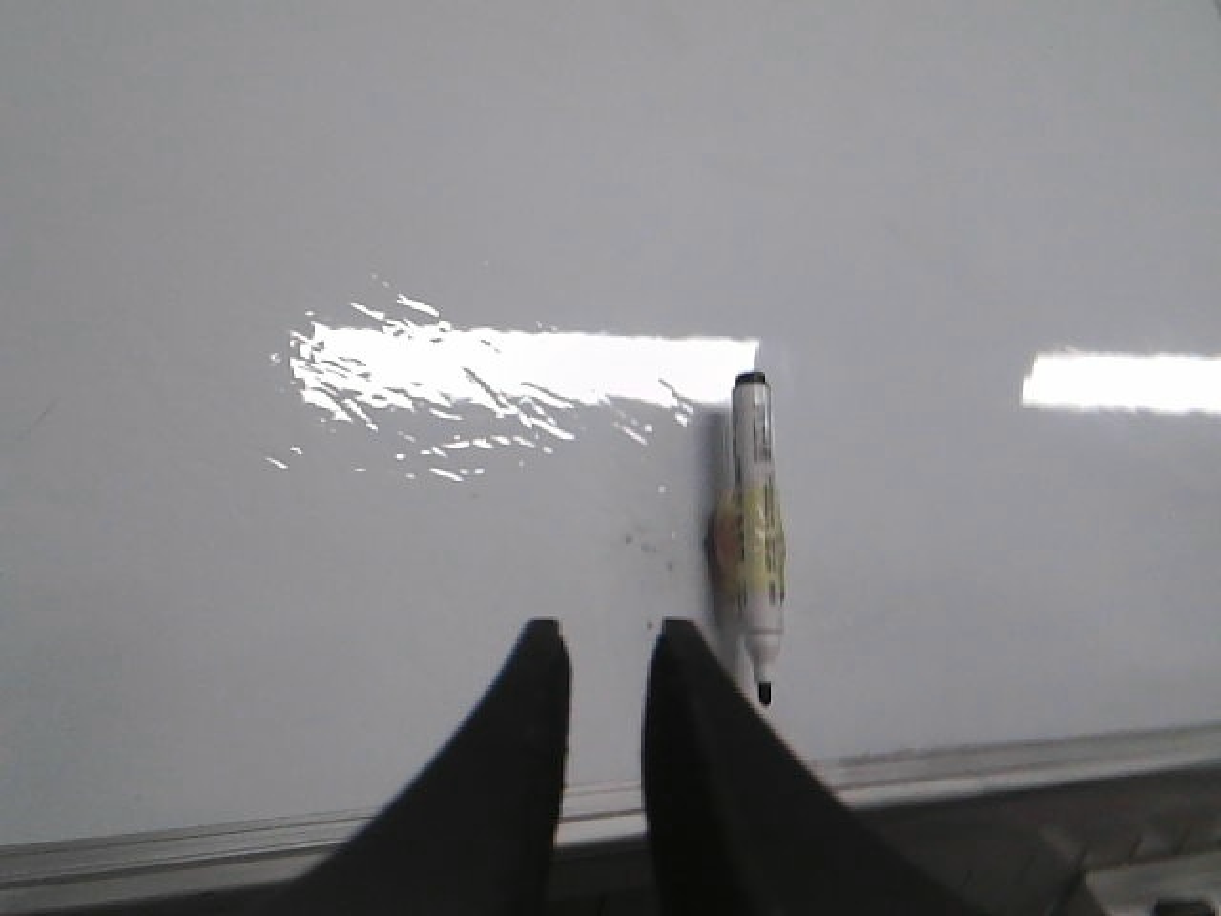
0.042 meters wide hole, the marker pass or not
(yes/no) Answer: yes
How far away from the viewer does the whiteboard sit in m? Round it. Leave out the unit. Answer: 0.35
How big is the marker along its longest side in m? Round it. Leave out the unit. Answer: 0.13
